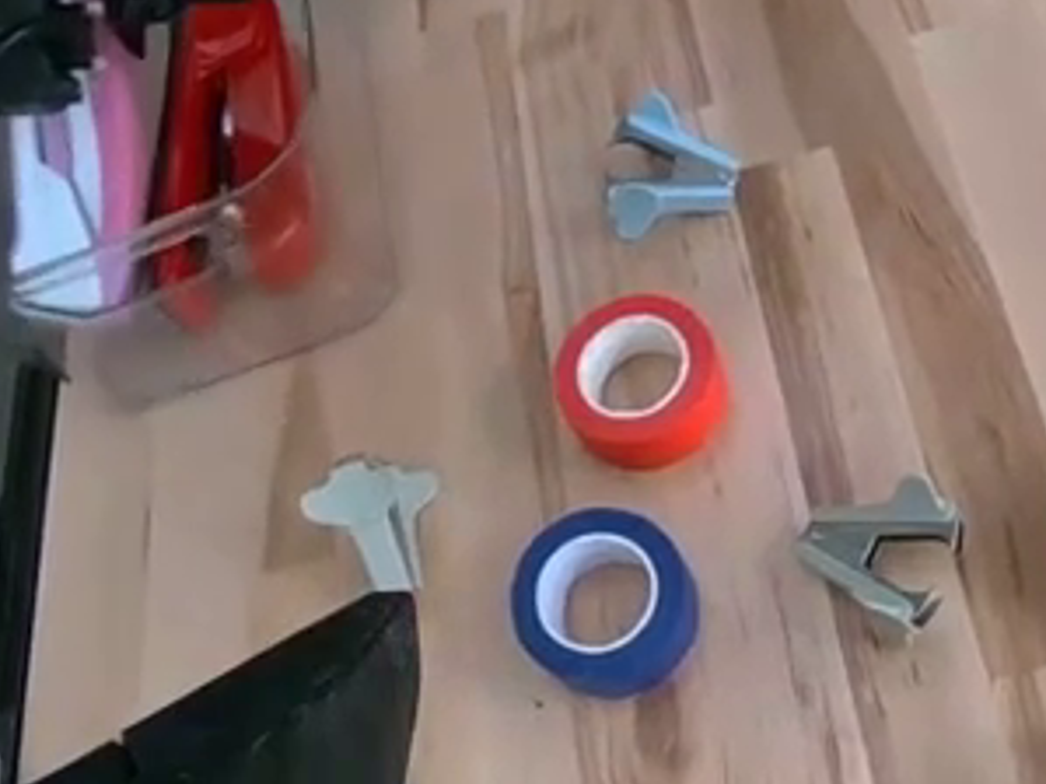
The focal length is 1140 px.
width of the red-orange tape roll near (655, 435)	60 millimetres
